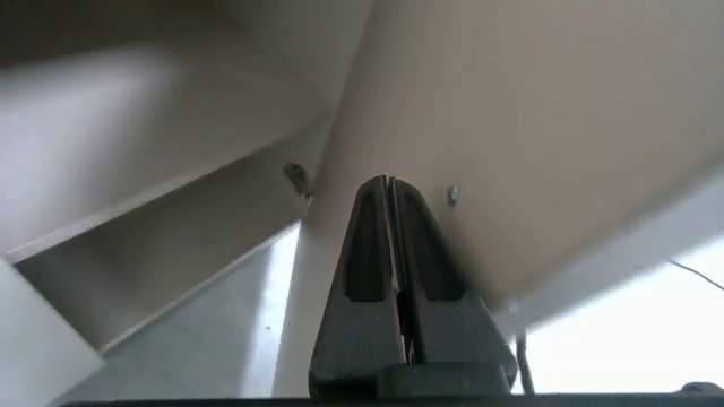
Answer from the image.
The spot at pixel 253,373 is farther from the camera than the spot at pixel 25,19 by 23 centimeters.
The camera depth at the spot at pixel 250,268 is 82 centimeters.
The z-distance from the camera to the spot at pixel 246,288 is 79 centimeters.
The range from the camera to the spot at pixel 20,185 is 36 centimeters.
Of the two, the spot at pixel 255,106 and the spot at pixel 11,242, the farther is the spot at pixel 255,106.
The estimated distance from the spot at pixel 246,288 to the spot at pixel 25,19 is 56 centimeters.
The 3D distance between the spot at pixel 255,106 and the spot at pixel 250,268 comes to 42 centimeters.
The vector from the spot at pixel 253,373 to the spot at pixel 11,242 has a length of 49 centimeters.
